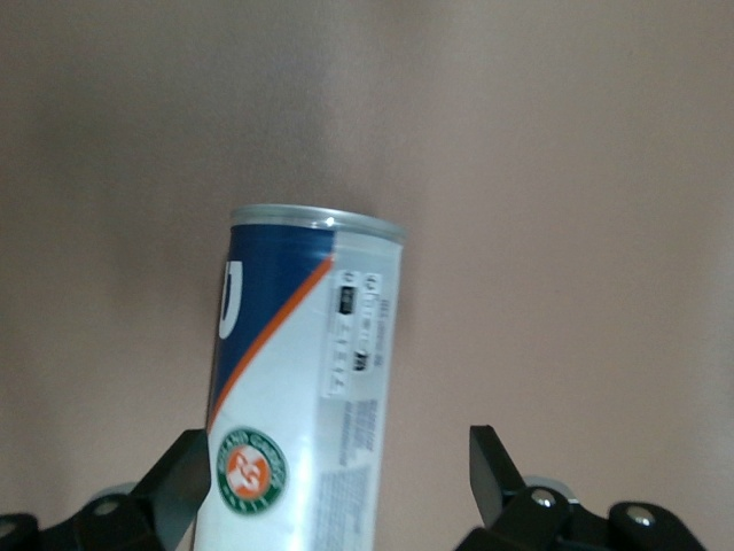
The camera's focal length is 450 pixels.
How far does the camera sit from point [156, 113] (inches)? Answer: 8.6
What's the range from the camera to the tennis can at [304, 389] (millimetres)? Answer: 157
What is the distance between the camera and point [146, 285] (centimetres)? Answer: 21.3
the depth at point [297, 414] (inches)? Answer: 6.2
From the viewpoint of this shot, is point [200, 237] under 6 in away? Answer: no
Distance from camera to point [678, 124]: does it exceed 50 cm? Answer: no
